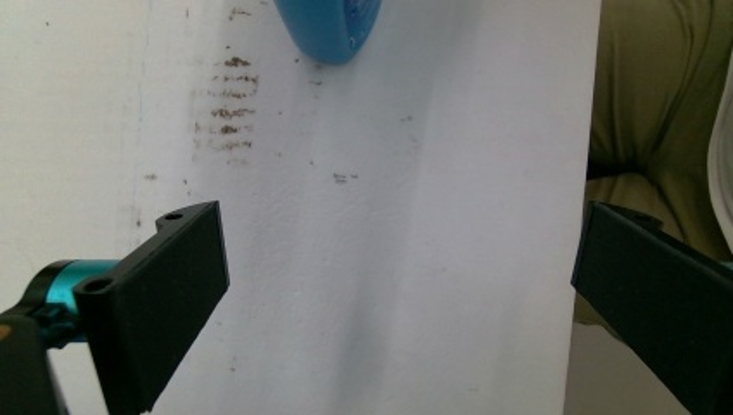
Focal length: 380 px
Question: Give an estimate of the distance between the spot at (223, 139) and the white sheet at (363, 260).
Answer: 12.3cm

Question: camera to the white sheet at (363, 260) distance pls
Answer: 24.9cm

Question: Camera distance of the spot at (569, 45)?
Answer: 25.0cm

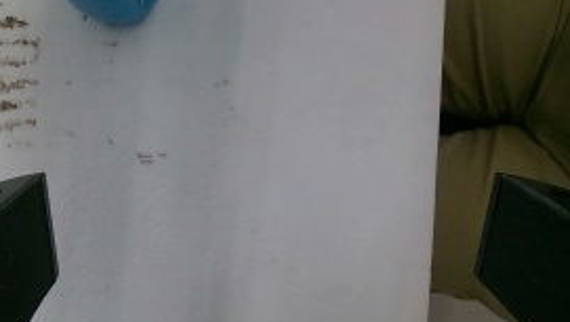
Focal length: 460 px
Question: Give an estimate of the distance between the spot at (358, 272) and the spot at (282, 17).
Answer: 14.8cm

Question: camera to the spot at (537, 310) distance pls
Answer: 8.9cm

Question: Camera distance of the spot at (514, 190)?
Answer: 9.6cm

